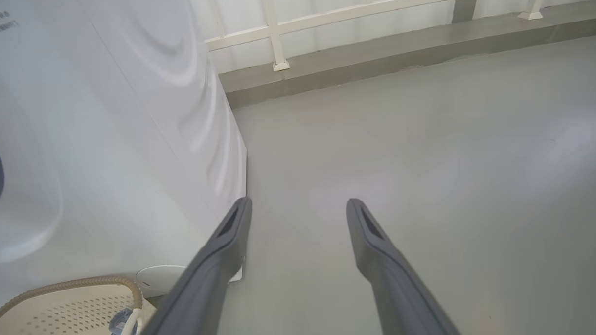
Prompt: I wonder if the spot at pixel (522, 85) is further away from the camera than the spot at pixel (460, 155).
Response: yes

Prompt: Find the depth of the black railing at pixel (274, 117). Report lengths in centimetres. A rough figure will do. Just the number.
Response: black railing not found

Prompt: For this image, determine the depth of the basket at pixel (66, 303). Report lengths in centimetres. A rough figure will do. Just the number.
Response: 36

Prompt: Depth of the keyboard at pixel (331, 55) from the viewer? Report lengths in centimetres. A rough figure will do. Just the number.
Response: can't see any keyboard

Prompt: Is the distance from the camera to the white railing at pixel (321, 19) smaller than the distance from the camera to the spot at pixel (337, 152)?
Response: no

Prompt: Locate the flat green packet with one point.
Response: not in this picture

